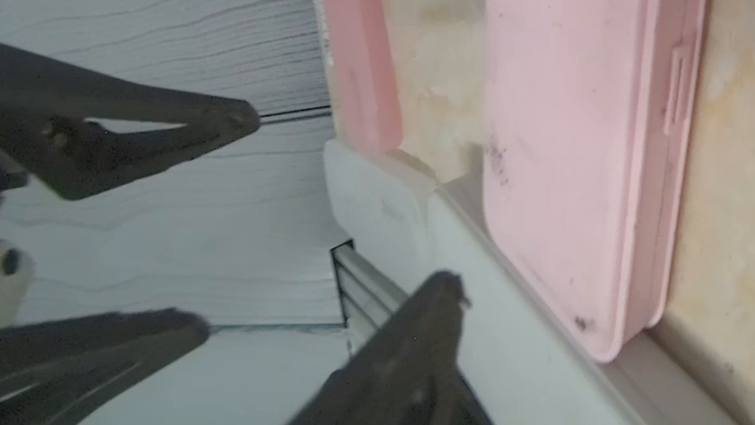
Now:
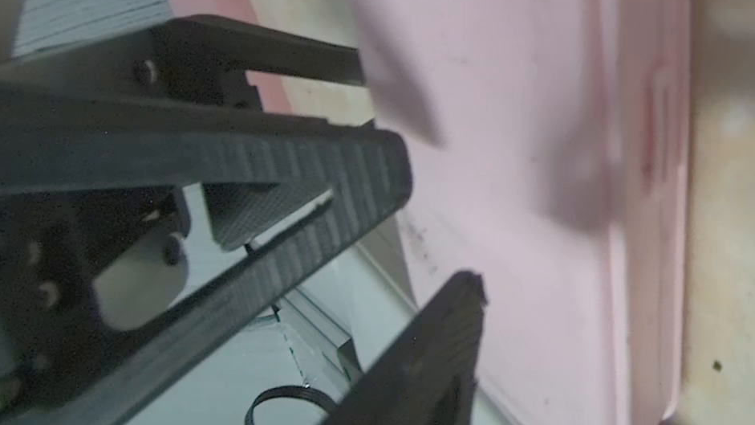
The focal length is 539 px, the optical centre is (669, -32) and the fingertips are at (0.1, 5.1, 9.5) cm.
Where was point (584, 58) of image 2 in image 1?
[637, 24]
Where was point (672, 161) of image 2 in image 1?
[680, 113]
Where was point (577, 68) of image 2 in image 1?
[632, 30]
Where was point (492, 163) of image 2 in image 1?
[565, 95]
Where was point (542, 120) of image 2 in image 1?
[603, 63]
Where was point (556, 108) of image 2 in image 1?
[613, 56]
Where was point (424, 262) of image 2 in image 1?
[499, 176]
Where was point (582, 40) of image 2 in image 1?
[637, 13]
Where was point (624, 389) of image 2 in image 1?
[627, 268]
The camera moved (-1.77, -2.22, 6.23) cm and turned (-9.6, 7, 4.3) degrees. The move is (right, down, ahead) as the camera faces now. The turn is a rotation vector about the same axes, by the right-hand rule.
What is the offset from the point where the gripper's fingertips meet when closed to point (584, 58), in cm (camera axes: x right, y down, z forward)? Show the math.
In image 1: (637, 24)
Lens distortion: small
Corrected for the turn = (637, 24) rotated by (9.6, -7, -4.3) degrees = (571, -62)
Parallax in y = -62 - 58 = -120 px
Pixels from centre = -62 - (-32) = -30 px
Depth = (focal length * move down - pixels from centre * move ahead) / parallax = (539 * (-2.22) - (-30) * 6.23) / (-120) = (-1196.58 - (-186.9)) / (-120) = -1009.68 / (-120) = 8.4 cm
Right of the camera = (x - centre x) * depth / focal length = (584 - 669) * 8.4 / 539 = -1.3 cm
Down from the camera = (y - centre y) * depth / focal length = (58 - (-32)) * 8.4 / 539 = 1.4 cm
From the fingertips = (right, down, depth) - fingertips = (-1.3, 1.4, 8.4) - (0.1, 5.1, 9.5) = (-1.4, -3.7, -1.1) cm
Between the fingers? no
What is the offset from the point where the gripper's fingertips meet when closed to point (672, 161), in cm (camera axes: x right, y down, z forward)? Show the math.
In image 1: (680, 113)
Lens distortion: small
Corrected for the turn = (680, 113) rotated by (9.6, -7, -4.3) degrees = (622, 21)
Parallax in y = 21 - 161 = -140 px
Pixels from centre = 21 - (-32) = 53 px
Depth = (focal length * move down - pixels from centre * move ahead) / parallax = (539 * (-2.22) - 53 * 6.23) / (-140) = (-1196.58 - 330.19) / (-140) = -1526.77 / (-140) = 10.9 cm
Right of the camera ~ 0.1 cm
Down from the camera ~ 3.6 cm
From the fingertips = (right, down, depth) - fingertips = (0.1, 3.6, 10.9) - (0.1, 5.1, 9.5) = (0.0, -1.5, 1.4) cm
Between the fingers? no
